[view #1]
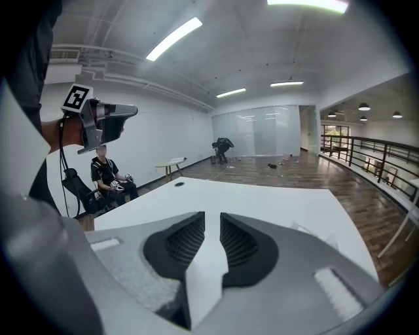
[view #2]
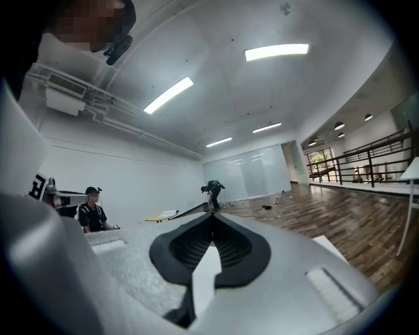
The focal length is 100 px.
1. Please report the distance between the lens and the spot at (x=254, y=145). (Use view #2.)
4.33 m
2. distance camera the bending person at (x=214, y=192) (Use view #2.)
3.57 m
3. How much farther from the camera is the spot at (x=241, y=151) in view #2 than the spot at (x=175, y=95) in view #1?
2.02 m
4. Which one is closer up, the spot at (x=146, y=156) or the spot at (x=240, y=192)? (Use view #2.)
The spot at (x=146, y=156)
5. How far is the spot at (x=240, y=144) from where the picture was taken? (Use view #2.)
4.59 m
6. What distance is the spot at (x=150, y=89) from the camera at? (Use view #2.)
1.70 m
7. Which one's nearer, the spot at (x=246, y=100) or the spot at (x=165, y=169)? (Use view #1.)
The spot at (x=165, y=169)
